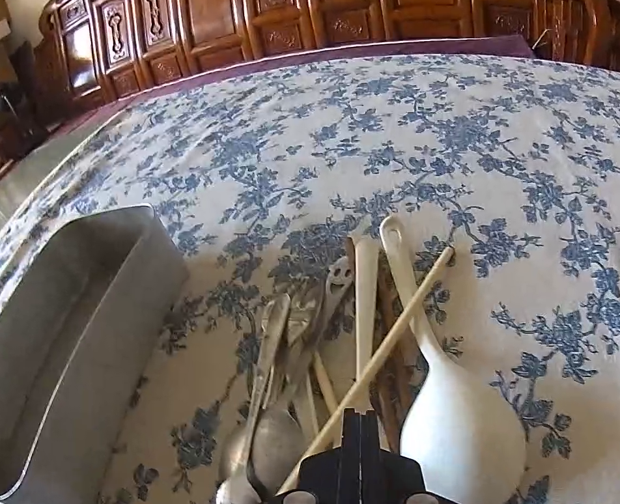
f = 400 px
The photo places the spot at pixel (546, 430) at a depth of 14 centimeters.
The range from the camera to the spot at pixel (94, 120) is 135 centimeters.
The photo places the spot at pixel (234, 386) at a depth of 20 centimeters.
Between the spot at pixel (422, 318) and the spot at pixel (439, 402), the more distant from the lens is the spot at pixel (422, 318).
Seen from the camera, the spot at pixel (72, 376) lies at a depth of 17 centimeters.
